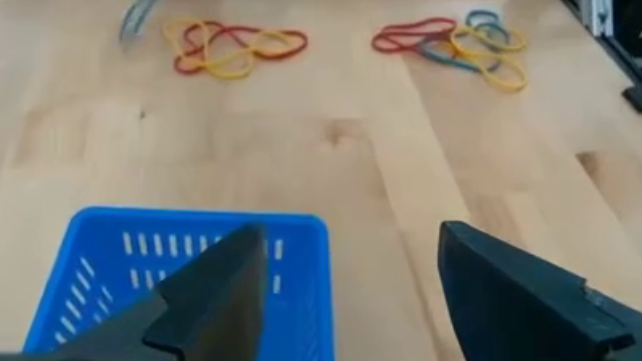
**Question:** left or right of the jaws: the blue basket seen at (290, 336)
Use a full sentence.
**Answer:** The blue basket seen at (290, 336) is positioned to the gripper's left.

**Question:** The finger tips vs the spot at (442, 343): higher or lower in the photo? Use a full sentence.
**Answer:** The finger tips are higher in the photo.

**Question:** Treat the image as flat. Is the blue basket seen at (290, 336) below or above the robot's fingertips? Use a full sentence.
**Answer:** The blue basket seen at (290, 336) appears below the robot's fingertips in the image.

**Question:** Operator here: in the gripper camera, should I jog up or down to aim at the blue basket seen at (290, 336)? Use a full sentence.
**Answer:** In the wrist camera image, pointing straight at the blue basket seen at (290, 336) requires the gripper to move down.

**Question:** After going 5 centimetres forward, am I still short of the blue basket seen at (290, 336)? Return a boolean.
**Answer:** True

